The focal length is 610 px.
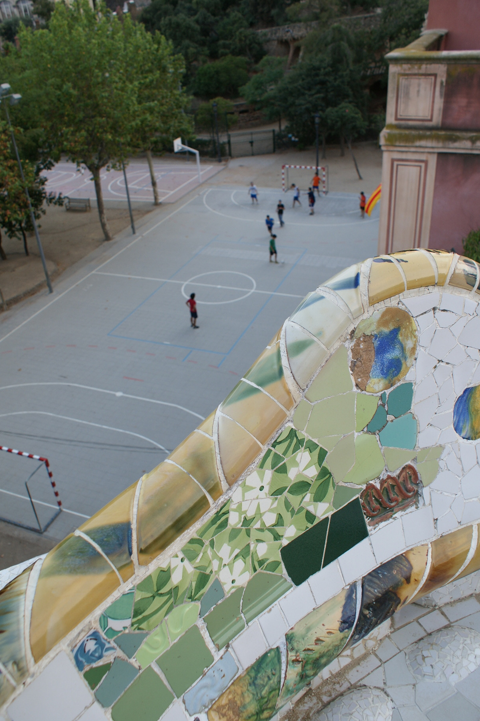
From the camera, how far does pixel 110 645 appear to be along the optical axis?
3.76 meters

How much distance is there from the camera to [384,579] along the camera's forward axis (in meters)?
4.86

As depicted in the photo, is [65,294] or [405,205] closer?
[405,205]

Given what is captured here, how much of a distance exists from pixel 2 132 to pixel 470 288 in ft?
60.8

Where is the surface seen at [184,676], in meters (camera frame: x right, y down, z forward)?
(-0.37, 2.09, 4.03)

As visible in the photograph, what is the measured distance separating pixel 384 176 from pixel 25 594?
1170 cm

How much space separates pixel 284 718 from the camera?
5.52m

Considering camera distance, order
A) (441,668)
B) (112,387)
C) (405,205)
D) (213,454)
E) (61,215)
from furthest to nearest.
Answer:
(61,215), (112,387), (405,205), (441,668), (213,454)

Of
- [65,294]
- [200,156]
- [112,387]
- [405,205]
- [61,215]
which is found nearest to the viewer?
[405,205]

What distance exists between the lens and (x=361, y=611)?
481 centimetres

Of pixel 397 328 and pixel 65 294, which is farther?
pixel 65 294

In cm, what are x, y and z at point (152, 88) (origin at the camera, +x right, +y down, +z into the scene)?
(-387, -1205, 2676)

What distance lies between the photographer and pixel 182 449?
4185 mm

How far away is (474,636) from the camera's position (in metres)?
6.05

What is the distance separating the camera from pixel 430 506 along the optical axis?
4.97 metres

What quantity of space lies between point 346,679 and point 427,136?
410 inches

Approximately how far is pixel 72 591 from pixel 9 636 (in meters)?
0.42

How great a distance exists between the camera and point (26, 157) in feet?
71.4

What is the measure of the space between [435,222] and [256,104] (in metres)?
34.5

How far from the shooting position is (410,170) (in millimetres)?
12885

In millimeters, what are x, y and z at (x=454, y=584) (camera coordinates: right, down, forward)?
(2266, 2369, 6444)

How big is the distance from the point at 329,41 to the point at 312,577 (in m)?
39.5

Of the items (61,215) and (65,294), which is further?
(61,215)
